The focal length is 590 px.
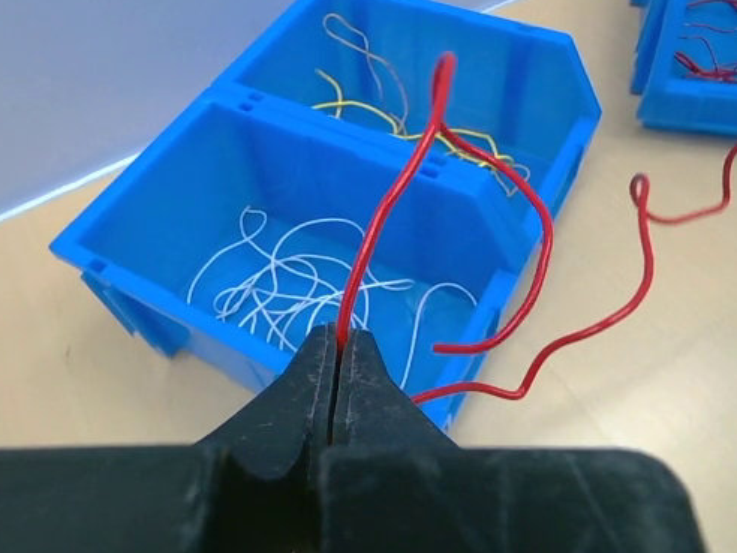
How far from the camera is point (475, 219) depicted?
34.5 cm

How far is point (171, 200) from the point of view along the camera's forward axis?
0.383 metres

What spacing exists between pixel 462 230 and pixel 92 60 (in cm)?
32.1

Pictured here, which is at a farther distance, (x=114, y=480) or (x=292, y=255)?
(x=292, y=255)

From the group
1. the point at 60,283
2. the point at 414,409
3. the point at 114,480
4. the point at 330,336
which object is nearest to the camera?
the point at 114,480

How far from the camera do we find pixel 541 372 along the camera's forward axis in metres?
0.387

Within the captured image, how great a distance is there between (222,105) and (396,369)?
0.210 m

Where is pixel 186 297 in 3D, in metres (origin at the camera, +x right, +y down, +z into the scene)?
(-0.132, 0.015, 0.426)

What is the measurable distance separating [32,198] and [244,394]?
11.11 inches

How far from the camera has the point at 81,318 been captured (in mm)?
439

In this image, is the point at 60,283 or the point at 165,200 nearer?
the point at 165,200

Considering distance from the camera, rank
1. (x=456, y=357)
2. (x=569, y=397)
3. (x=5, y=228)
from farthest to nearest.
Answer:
(x=5, y=228) → (x=569, y=397) → (x=456, y=357)

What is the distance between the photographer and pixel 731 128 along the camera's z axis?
1.497ft

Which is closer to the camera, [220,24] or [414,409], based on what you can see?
[414,409]

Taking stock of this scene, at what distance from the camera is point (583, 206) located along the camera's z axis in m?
0.458

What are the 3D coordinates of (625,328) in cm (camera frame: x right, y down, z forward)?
(17.5, 3.6, 39.9)

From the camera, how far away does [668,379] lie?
1.238 feet

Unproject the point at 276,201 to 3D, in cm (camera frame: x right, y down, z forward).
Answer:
(-7.1, -5.7, 45.0)

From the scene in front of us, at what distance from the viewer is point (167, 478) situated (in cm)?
3.3

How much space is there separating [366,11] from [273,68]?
0.090 metres

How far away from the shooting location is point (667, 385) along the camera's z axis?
0.375m

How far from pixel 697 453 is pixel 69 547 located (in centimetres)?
39.6

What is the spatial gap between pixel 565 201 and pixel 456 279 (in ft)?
0.420
